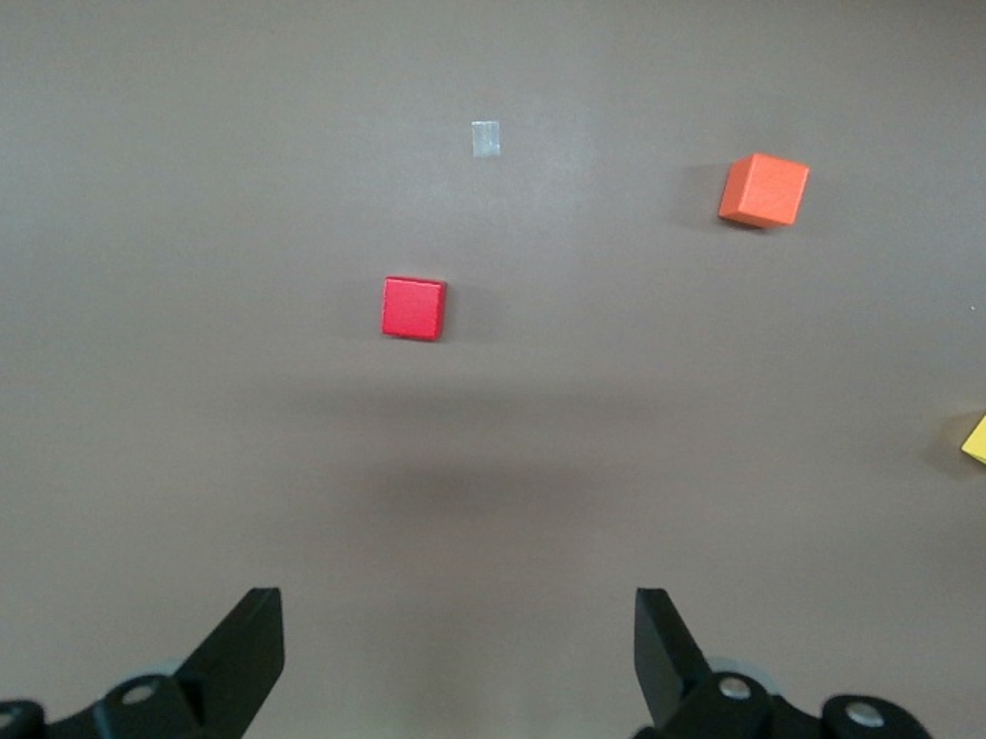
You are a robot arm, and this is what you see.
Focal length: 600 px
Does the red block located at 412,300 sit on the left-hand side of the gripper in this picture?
Yes

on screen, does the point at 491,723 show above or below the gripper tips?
Below

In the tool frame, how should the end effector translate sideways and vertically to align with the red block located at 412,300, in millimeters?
left 63, up 96

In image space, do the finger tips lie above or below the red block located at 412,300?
Below

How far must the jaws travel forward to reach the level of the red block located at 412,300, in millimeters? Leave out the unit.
356

